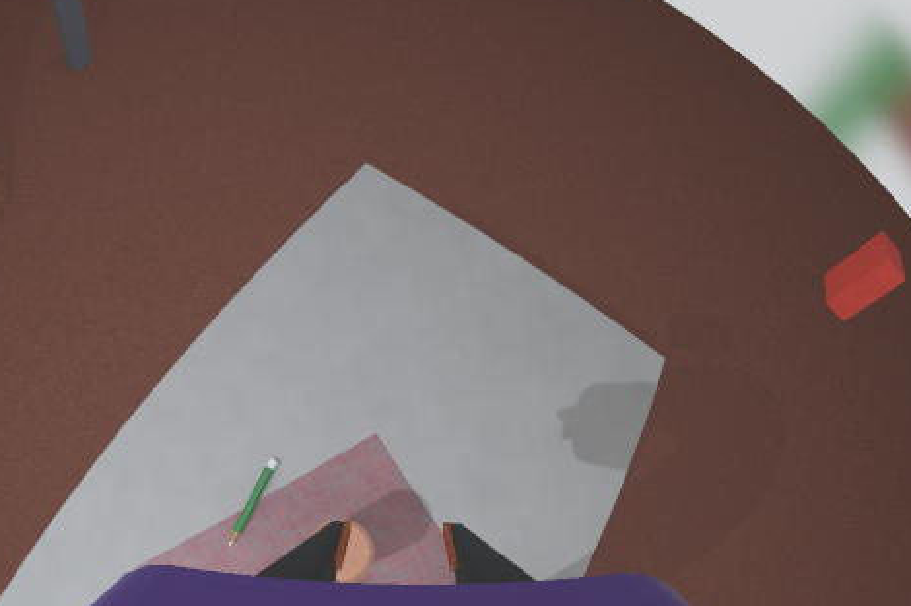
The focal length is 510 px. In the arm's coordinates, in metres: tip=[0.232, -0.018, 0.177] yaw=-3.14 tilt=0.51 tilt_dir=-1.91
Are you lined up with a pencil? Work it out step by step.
Pencil: pixel (253, 500)
Spot straight below the gripper: (339, 550)
Error right in the picture: about -0.081 m
Error up in the picture: about 0.050 m
Picture right, in the arm's axes = (cos(yaw), sin(yaw)) = (cos(-3.14), sin(-3.14)) = (-1.000, -0.002)
Picture up, in the arm's axes = (-sin(yaw), cos(yaw)) = (0.002, -1.000)
Move = error right * picture right + error up * picture up = -0.081 * (-1.000, -0.002) + 0.050 * (0.002, -1.000) = (0.081, -0.050) m
Goal = tip + move = (0.232, -0.018) + (0.081, -0.050) = (0.313, -0.068) m
Distance to move = sqrt(0.081^2 + (-0.050)^2) = 0.095 m
Lined up (within 0.02 m)? 0.095 >= 0.02, so no
